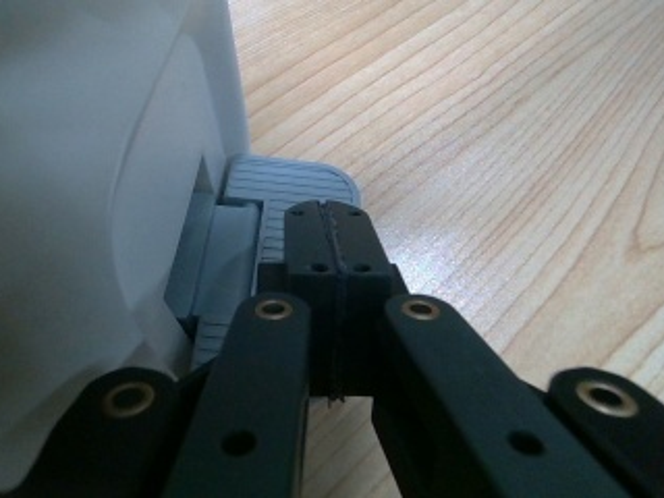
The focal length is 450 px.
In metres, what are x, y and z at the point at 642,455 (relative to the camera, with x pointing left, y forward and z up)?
(-0.035, 0.053, -0.023)

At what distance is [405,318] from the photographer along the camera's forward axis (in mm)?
73

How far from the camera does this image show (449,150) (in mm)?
152

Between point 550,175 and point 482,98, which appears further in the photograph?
point 482,98

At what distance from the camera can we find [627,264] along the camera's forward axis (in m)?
0.128

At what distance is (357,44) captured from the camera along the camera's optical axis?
18.6cm

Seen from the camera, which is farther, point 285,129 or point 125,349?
point 285,129

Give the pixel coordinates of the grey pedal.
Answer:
[289,198]

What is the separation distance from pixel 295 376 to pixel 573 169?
126mm

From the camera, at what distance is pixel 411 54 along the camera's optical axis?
181 mm

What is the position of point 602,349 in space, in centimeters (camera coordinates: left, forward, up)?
(-6.6, 11.5, -2.5)

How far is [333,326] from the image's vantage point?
0.269 feet

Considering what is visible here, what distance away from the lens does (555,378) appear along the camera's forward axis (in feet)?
0.211

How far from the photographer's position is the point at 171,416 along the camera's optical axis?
0.183 feet

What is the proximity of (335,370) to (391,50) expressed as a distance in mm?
144

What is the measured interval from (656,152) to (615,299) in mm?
59

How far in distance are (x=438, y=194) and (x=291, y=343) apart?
3.57 inches

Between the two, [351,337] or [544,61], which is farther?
[544,61]
